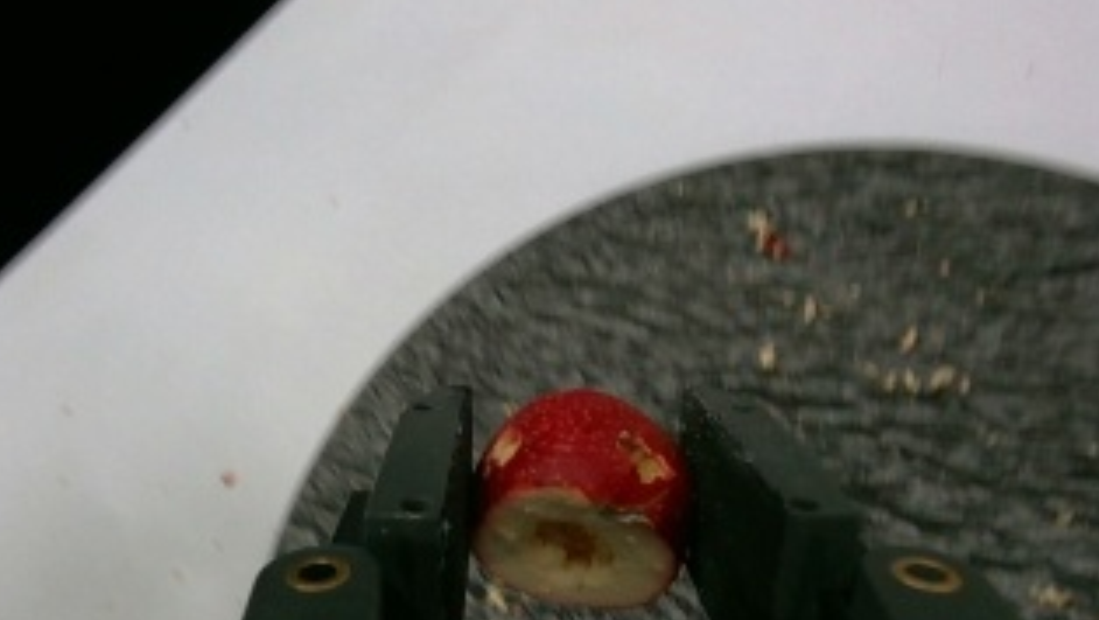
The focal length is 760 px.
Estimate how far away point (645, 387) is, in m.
0.177
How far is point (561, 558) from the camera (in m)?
0.095
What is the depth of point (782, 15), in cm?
24.7
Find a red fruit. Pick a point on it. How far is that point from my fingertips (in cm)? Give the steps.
Where the fingertips would meet: pixel (576, 432), depth ≈ 11.2 cm
Red fruit: pixel (575, 541), depth ≈ 9.3 cm
Ahead = object depth - fingertip depth = 9.3 - 11.2 = -1.9 cm
Right of the fingertips ≈ -0.2 cm
Down from the fingertips ≈ 1.2 cm
Distance = sqrt(ahead^2 + right^2 + down^2) = sqrt((-1.9)^2 + (-0.2)^2 + 1.2^2) = 2.3 cm
